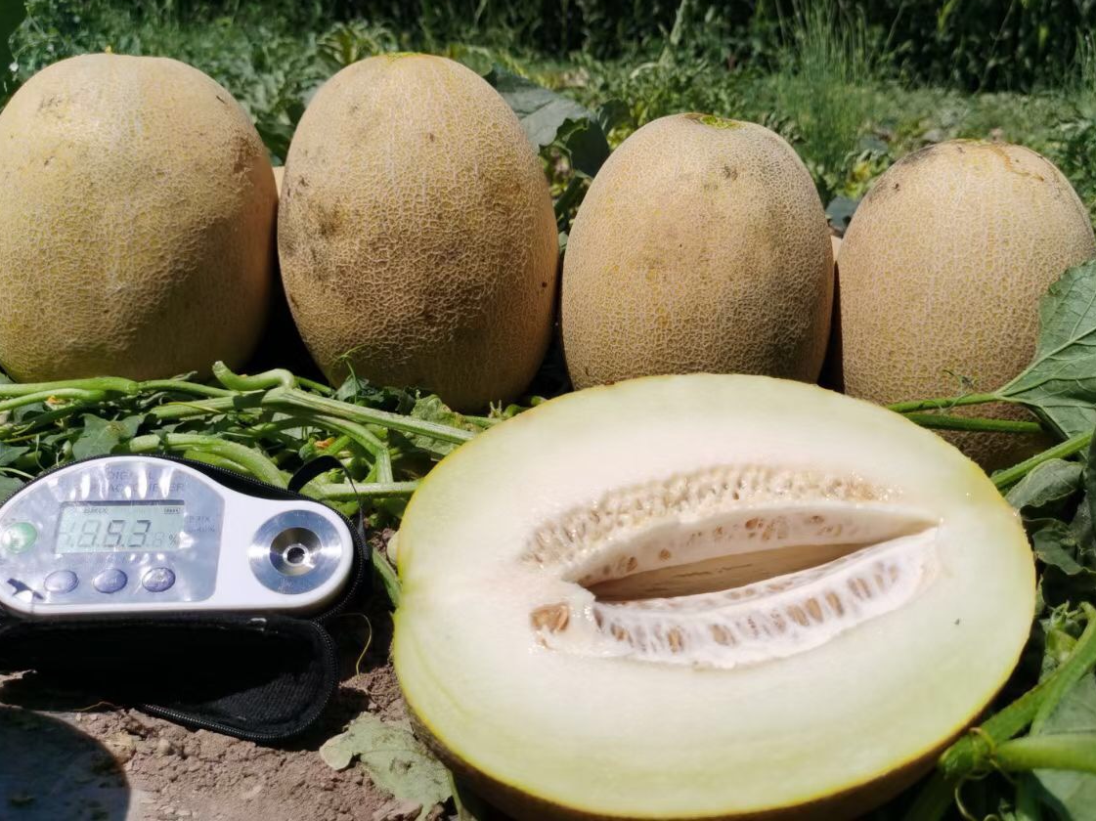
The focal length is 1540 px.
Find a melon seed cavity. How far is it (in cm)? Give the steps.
Location: (727, 565)
Edges: (530, 613), (936, 542)
Size in the image = sqrt((936 - 530)^2 + (613 - 542)^2) = 412 px
Actual size ≈ 13.4 cm
Distance = focal length * actual size / size in the image = 1540 * 13.4 / 412 = 50.1 cm
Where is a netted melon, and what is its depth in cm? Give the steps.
Location: (418, 233)
Edges: (371, 59), (466, 410)
Size in the image = sqrt((466 - 371)^2 + (410 - 59)^2) = 364 px
Actual size ≈ 15.4 cm
Distance = focal length * actual size / size in the image = 1540 * 15.4 / 364 = 65.2 cm
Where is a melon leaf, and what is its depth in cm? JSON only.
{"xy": [1080, 347], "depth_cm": 59.1}
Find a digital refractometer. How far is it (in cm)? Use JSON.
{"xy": [158, 545], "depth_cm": 50.5}
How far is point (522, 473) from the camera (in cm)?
50.8
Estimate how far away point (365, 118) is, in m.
0.644
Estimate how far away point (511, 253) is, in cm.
65.9
